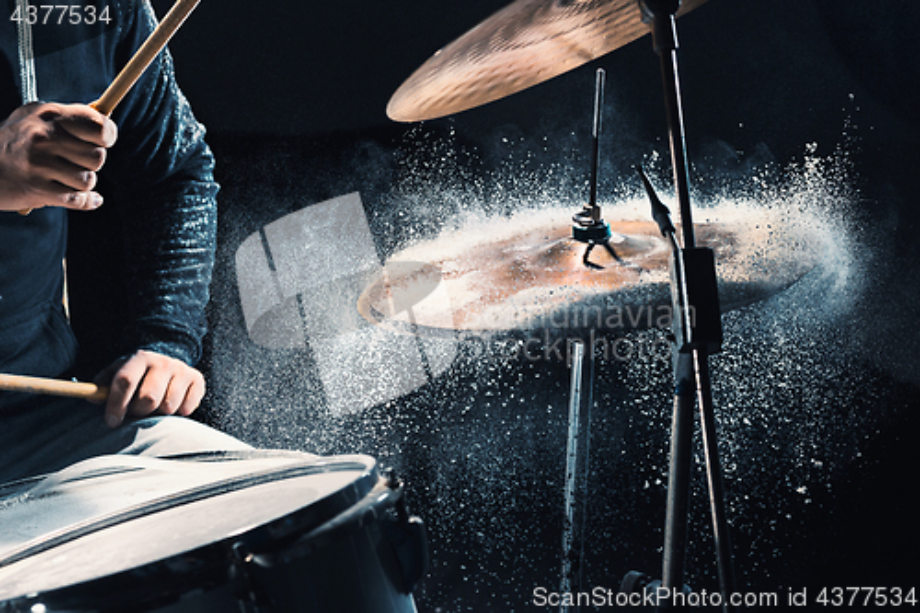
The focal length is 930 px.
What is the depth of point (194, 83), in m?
0.919
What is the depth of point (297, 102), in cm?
92.3
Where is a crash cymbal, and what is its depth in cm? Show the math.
Location: (560, 280)
Edges: (361, 295), (814, 258)
Apparent size = sqrt((814 - 361)^2 + (295 - 258)^2) = 455 px
True size: about 35.0 cm
Depth = focal length * true size / apparent size = 930 * 35.0 / 455 = 71.5 cm
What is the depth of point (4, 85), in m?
0.676
